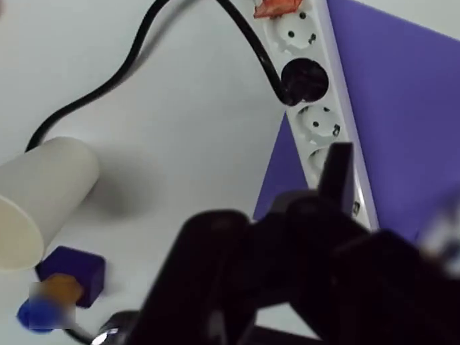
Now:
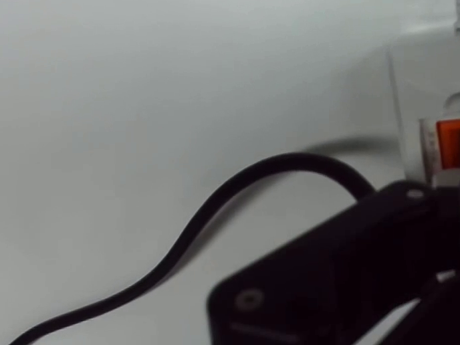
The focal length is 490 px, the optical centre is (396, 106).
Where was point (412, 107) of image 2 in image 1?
out of view
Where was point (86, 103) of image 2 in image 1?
out of view
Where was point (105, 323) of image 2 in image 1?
[99, 106]
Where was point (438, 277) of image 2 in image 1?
on the gripper
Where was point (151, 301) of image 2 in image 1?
[126, 88]
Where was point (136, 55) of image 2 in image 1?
out of view
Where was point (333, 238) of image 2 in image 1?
on the gripper
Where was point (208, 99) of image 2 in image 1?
out of view
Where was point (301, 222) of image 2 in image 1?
[207, 31]
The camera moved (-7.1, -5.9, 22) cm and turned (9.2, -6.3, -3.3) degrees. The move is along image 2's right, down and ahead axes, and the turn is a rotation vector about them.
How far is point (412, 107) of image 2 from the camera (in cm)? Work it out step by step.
In image 1: out of view, so can't triangulate
Estimated depth ≈ 17.0 cm
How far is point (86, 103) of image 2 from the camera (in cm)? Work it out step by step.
In image 1: out of view, so can't triangulate
Estimated depth ≈ 23.6 cm
